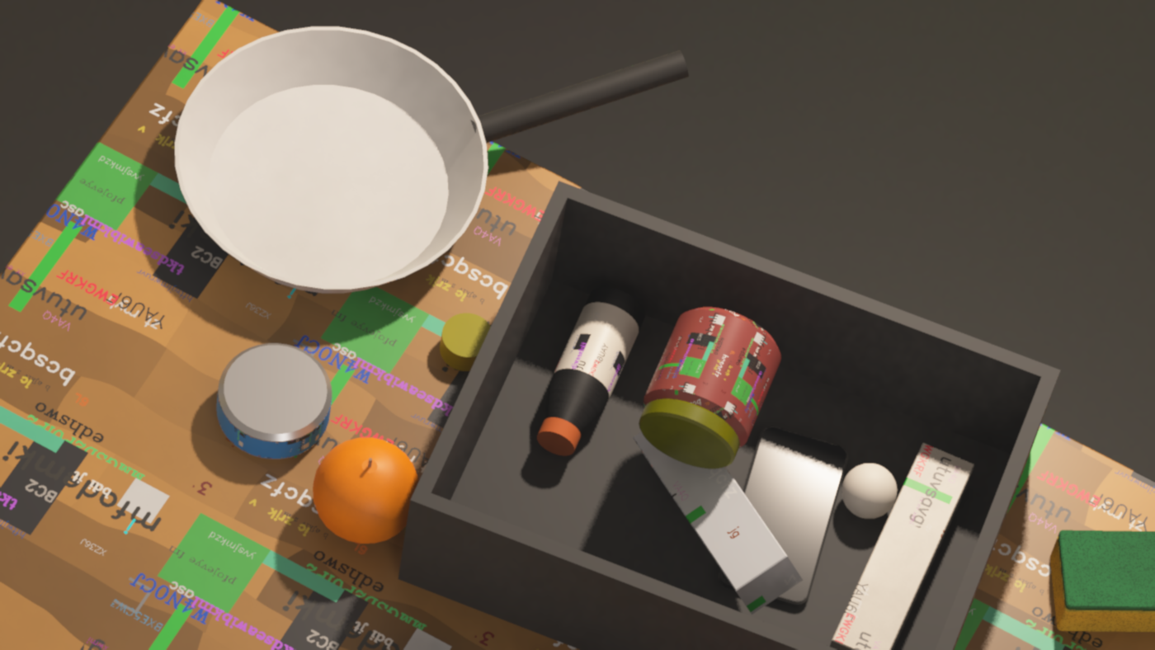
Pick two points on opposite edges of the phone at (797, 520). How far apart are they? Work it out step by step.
Actual span ≈ 5.7 cm
Edges: (755, 508), (828, 529)
Apparent span = √((828 - 755)² + (529 - 508)²) = 76 px
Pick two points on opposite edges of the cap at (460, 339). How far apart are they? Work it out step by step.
Actual span ≈ 4.4 cm
Edges: (449, 365), (473, 313)
Apparent span = √((473 - 449)² + (365 - 313)²) = 57 px
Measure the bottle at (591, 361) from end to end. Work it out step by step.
Actual span ≈ 13.8 cm
Edges: (551, 452), (623, 292)
Apparent span = √((623 - 551)² + (452 - 292)²) = 175 px
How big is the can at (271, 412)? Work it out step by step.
Actual span ≈ 8.8 cm
Edges: (266, 458), (281, 344)
Apparent span = √((281 - 266)² + (458 - 344)²) = 115 px
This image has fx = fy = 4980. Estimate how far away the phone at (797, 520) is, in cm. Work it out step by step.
Depth = focal length × actual span / apparent span = 4980 × 5.7 / 76 = 373.5 cm
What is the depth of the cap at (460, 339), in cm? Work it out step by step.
Depth = focal length × actual span / apparent span = 4980 × 4.4 / 57 = 384.4 cm
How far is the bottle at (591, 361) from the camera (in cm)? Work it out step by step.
Depth = focal length × actual span / apparent span = 4980 × 13.8 / 175 = 392.7 cm
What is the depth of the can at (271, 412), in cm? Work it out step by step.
Depth = focal length × actual span / apparent span = 4980 × 8.8 / 115 = 381.1 cm
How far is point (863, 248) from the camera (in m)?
4.77
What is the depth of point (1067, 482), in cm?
378.1
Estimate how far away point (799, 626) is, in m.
3.69
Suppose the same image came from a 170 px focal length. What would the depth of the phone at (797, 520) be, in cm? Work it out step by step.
Depth = focal length × actual span / apparent span = 170 × 5.7 / 76 = 12.8 cm
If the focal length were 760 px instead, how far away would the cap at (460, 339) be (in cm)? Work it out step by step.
Depth = focal length × actual span / apparent span = 760 × 4.4 / 57 = 58.7 cm
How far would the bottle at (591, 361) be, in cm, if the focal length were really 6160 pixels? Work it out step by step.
Depth = focal length × actual span / apparent span = 6160 × 13.8 / 175 = 485.8 cm
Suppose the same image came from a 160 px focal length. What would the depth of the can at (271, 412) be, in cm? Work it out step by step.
Depth = focal length × actual span / apparent span = 160 × 8.8 / 115 = 12.2 cm
